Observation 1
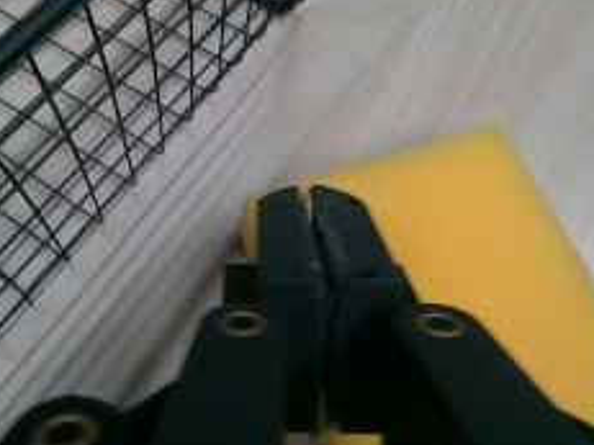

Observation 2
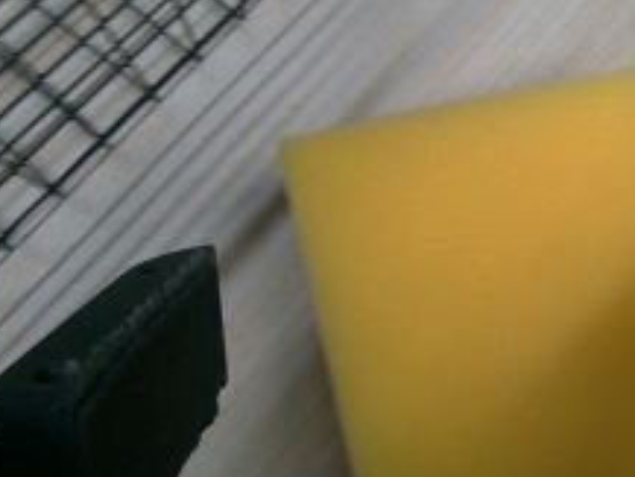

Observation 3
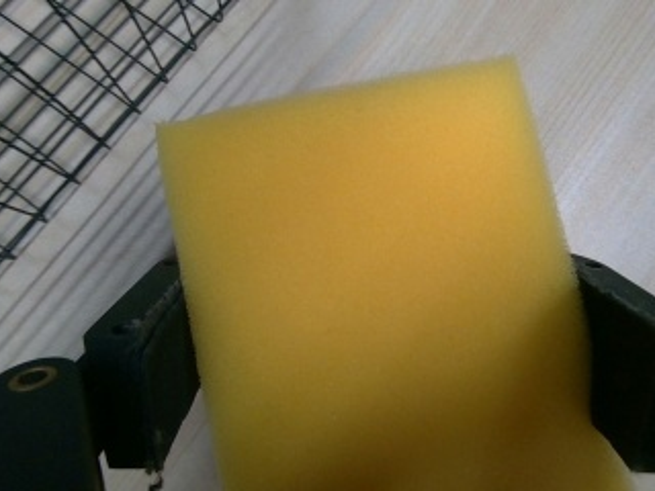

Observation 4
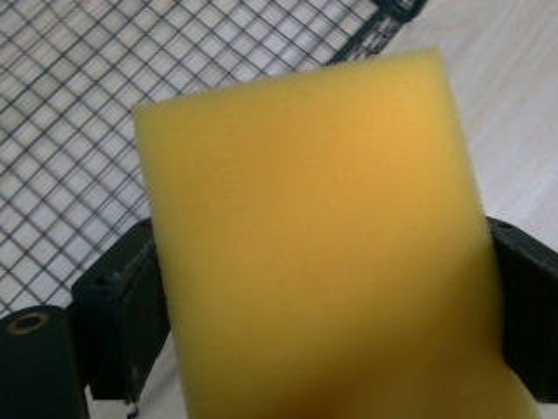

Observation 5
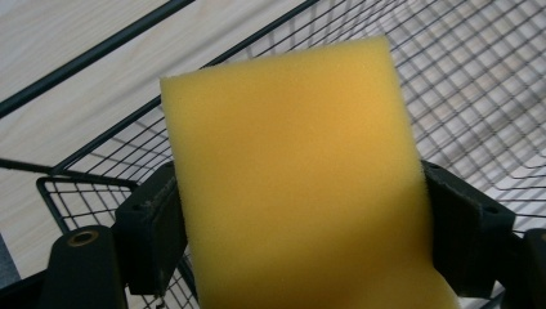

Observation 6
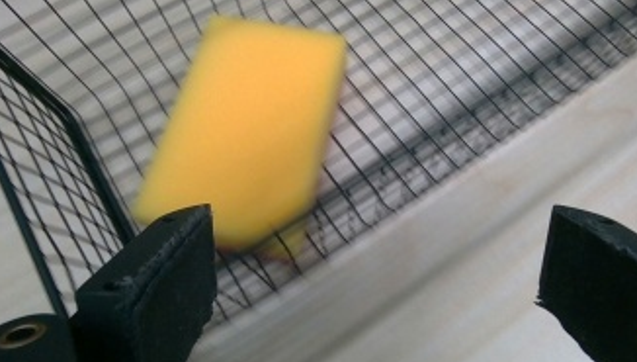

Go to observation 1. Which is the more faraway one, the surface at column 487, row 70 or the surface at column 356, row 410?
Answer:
the surface at column 487, row 70
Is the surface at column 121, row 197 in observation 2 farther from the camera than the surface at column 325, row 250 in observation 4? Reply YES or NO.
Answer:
YES
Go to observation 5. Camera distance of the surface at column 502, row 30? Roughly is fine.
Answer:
204 millimetres
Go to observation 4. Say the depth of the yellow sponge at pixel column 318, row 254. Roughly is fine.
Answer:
79 millimetres
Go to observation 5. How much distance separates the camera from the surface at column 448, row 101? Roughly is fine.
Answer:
197 millimetres
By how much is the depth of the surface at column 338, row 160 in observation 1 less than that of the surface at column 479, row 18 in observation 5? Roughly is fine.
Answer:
40 millimetres
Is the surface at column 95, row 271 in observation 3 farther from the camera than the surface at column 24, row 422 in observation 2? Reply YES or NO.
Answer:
YES
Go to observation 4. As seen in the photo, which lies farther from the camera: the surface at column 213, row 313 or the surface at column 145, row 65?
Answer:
the surface at column 145, row 65
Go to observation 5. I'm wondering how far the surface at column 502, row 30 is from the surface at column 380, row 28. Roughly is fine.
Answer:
88 millimetres
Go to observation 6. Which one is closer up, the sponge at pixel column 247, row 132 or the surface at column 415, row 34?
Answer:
the sponge at pixel column 247, row 132
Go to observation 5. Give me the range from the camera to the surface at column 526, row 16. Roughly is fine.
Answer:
205 millimetres
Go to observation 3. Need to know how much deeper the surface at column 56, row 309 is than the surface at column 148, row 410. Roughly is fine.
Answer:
60 millimetres
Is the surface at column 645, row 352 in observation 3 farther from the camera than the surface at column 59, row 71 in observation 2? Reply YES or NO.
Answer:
NO
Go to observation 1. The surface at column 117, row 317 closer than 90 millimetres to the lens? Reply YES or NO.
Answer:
NO
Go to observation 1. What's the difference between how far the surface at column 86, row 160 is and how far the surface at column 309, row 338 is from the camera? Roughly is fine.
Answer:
72 millimetres
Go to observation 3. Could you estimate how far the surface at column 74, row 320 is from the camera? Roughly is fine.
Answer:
128 millimetres
